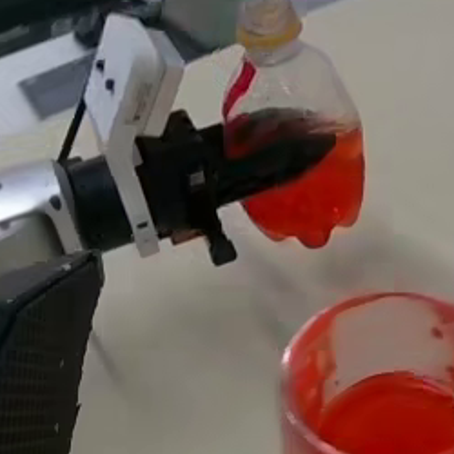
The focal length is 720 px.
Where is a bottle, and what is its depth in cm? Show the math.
Pixel: (284, 91)
Edges: (226, 138), (351, 100)
Size in pixels = sqrt((351 - 226)^2 + (138 - 100)^2) = 131 px
True size ≈ 7.0 cm
Distance = focal length * true size / size in pixels = 720 * 7.0 / 131 = 38.5 cm
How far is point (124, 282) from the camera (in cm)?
48.4
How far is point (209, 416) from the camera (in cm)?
38.8
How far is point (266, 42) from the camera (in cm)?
35.5
